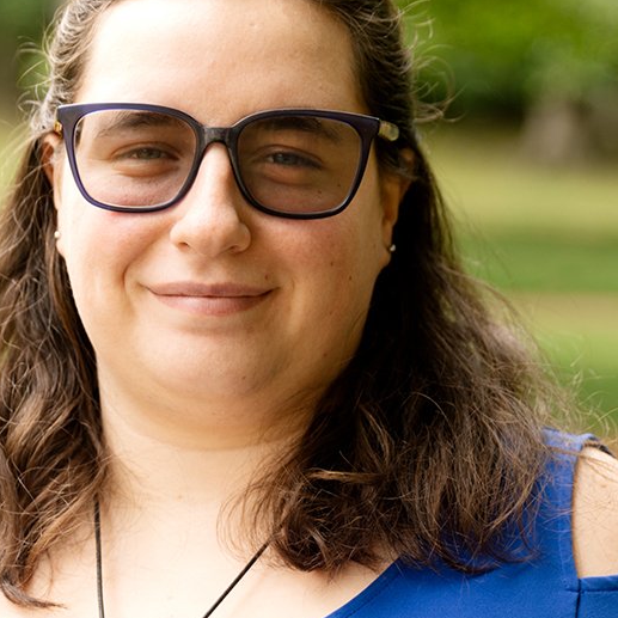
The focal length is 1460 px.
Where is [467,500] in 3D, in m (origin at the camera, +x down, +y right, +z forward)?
(0.25, 0.20, 1.88)

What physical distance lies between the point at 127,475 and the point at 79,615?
239 millimetres

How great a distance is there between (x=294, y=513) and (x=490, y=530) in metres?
0.26

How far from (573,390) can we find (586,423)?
143mm

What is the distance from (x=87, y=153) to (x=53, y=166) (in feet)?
0.82

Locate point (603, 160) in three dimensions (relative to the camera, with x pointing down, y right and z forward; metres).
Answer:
(-3.51, 6.97, 34.85)

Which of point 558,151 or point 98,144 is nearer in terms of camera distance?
point 98,144

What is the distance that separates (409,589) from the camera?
71.2 inches

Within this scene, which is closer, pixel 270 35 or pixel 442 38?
pixel 270 35

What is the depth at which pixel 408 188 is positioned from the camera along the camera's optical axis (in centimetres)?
219

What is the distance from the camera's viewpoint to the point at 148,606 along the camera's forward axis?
6.24 ft

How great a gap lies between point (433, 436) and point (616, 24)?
436 inches

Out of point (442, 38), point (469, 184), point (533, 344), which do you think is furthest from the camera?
point (469, 184)

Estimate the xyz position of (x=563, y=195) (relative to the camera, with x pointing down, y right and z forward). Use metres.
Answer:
(-2.02, 4.53, 26.11)

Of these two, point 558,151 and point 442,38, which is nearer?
point 442,38

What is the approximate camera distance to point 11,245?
2326mm

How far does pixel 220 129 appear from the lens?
183 centimetres

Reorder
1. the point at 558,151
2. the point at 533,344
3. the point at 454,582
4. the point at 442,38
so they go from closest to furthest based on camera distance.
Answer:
the point at 454,582 → the point at 533,344 → the point at 442,38 → the point at 558,151

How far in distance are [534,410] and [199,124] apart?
65cm

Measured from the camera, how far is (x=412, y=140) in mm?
2132

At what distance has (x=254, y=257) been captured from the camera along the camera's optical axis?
185cm

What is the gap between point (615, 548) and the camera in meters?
1.79

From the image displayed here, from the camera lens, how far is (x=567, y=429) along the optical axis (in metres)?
2.18
